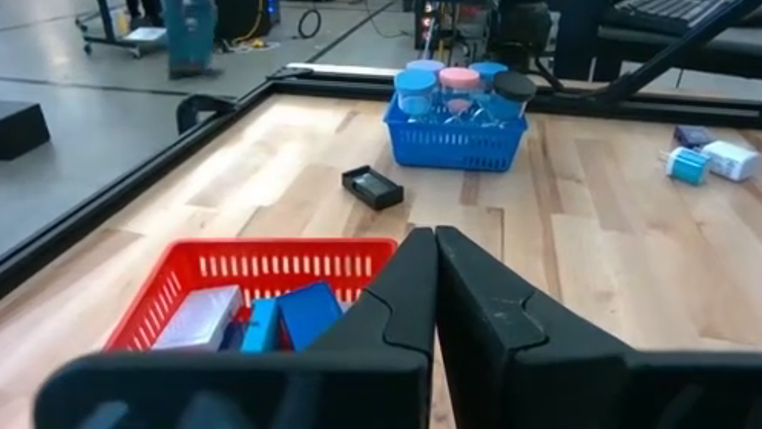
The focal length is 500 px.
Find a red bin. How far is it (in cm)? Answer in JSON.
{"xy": [262, 293], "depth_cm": 33.8}
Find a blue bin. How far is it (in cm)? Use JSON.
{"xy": [454, 130], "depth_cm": 52.7}
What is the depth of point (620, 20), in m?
0.94
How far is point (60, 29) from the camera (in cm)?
472.0
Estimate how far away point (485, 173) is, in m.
0.54
